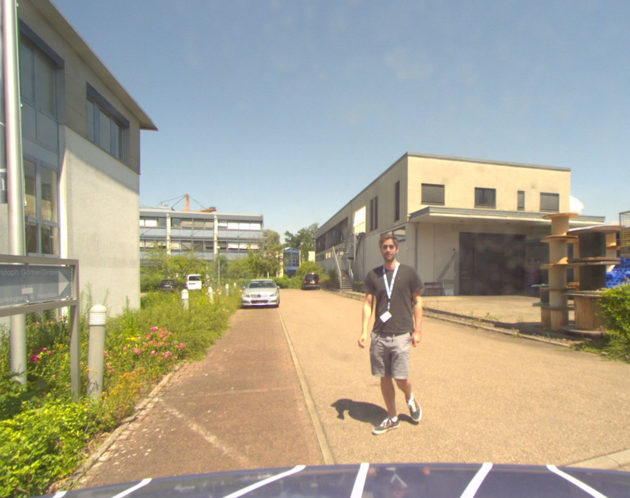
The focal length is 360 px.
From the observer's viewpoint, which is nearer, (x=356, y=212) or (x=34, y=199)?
(x=34, y=199)

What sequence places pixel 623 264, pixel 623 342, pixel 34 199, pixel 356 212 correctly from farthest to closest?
pixel 356 212
pixel 34 199
pixel 623 264
pixel 623 342

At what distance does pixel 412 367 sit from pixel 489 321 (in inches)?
370

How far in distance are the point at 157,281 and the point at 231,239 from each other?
14386 millimetres

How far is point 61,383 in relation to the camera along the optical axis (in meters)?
4.87

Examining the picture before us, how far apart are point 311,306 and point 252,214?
38713mm

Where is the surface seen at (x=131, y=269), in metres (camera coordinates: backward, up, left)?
(-17.34, -0.98, 7.89)

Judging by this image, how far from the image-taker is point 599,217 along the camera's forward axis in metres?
20.8

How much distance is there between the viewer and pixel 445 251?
2275cm

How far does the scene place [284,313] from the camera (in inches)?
629

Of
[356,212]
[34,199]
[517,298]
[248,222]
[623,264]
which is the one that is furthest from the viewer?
[248,222]

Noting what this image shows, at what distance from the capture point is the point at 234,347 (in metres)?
8.53

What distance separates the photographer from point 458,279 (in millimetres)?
22753

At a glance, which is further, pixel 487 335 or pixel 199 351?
pixel 487 335

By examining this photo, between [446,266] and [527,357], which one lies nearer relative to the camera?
[527,357]

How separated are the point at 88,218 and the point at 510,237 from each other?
2346 centimetres

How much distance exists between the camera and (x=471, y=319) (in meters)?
11.1

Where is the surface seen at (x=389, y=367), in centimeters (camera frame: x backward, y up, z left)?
(-315, -107, -69)

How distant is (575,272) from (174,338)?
8.71 meters

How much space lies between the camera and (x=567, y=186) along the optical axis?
24.0 metres

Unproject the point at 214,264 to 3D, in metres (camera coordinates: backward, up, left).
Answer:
(-44.42, -2.00, 11.30)

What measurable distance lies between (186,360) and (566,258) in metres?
8.51

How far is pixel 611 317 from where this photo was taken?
5742mm
